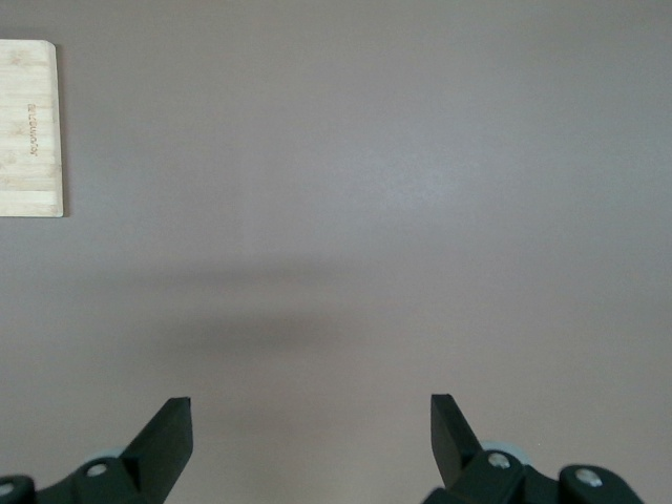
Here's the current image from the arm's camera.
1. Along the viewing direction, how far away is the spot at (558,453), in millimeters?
607 mm, roughly.
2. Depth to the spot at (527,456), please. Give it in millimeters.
It's about 608 mm away.
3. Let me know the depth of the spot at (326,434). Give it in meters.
Roughly 0.610 m from the viewpoint.
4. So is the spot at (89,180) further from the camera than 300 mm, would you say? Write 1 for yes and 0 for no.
1
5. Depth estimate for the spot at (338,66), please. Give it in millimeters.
Looks like 563 mm.
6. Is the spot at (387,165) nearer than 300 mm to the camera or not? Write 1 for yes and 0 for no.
0
